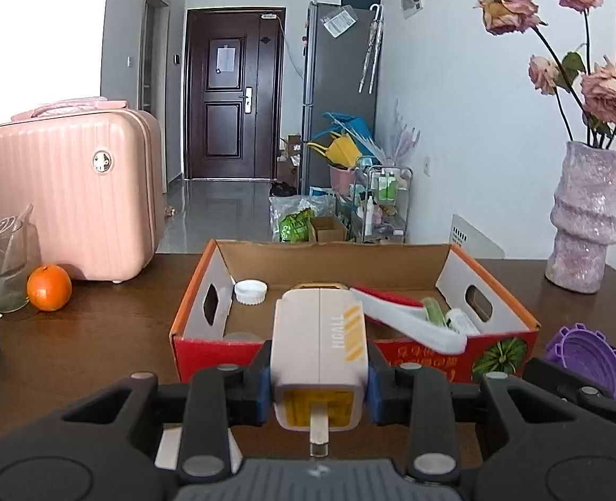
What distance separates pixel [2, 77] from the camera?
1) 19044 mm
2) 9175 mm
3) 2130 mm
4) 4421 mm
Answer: 3
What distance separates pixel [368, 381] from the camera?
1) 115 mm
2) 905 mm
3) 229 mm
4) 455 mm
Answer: 1
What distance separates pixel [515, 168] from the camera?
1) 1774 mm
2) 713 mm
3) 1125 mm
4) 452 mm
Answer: 3
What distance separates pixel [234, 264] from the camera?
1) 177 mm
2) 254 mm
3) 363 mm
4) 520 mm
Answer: 4
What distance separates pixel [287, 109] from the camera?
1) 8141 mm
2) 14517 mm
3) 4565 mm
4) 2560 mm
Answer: 3
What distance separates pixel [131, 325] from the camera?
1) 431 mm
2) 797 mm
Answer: 1
